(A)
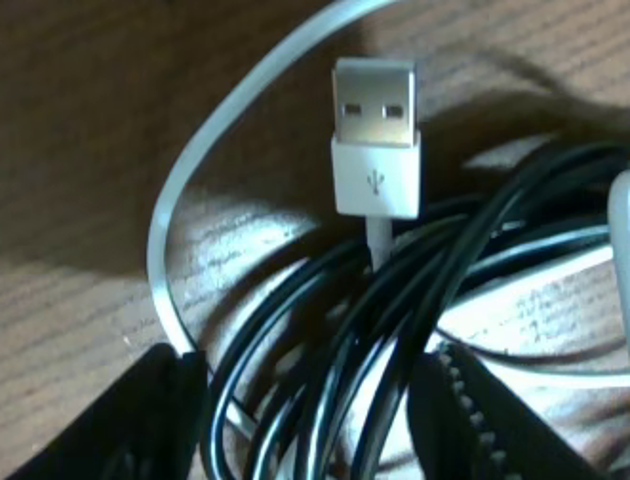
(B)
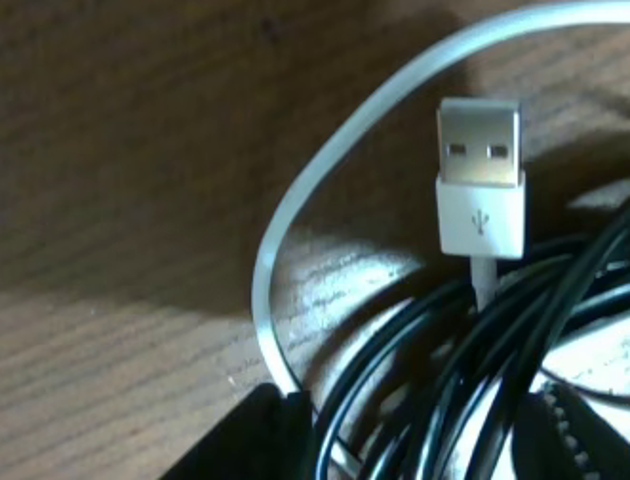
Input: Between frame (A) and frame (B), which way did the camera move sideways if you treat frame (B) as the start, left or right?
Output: right
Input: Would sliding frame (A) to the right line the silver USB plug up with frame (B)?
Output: yes
